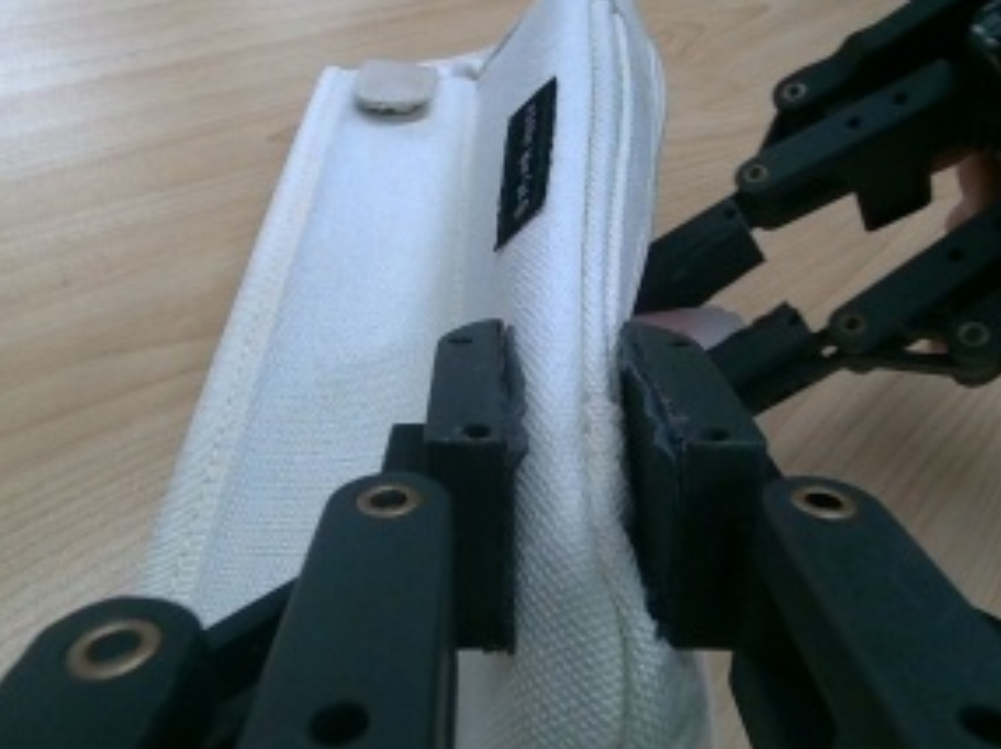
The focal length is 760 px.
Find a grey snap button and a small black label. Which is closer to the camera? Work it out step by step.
Grey snap button: at (393, 89), depth: about 25.0 cm
Small black label: at (526, 166), depth: about 15.7 cm
Comparison: 15.7 < 25.0
Answer: small black label
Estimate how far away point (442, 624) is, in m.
0.061
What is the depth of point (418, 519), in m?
0.074
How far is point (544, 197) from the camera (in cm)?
14.2
